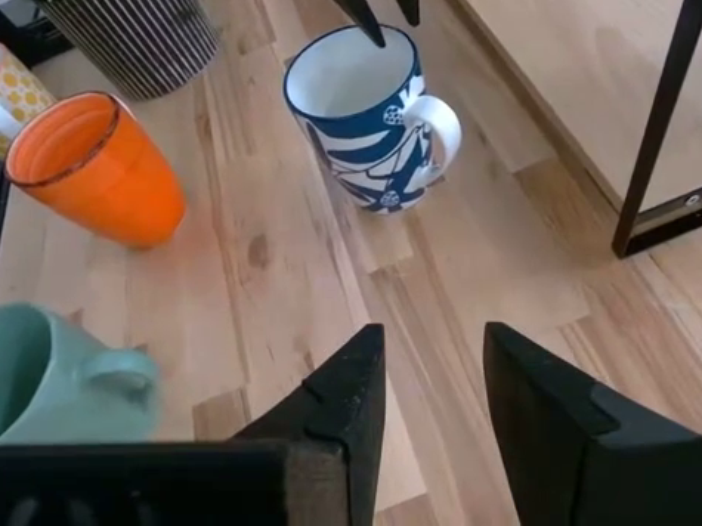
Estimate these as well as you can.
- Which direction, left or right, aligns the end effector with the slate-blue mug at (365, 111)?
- Left, judging by the image.
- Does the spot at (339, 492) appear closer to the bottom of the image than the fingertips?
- Yes.
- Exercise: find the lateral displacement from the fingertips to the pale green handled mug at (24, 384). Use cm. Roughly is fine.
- Just about 24 centimetres left.
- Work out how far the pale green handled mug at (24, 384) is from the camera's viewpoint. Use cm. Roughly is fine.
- 30 centimetres, roughly.
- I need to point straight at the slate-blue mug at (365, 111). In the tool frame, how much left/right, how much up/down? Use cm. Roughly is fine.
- It's 3 centimetres left and 4 centimetres up.
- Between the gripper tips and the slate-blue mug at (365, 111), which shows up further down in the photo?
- The gripper tips are further down in the photo.
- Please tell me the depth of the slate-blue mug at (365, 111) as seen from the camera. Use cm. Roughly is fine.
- About 26 centimetres from the camera.
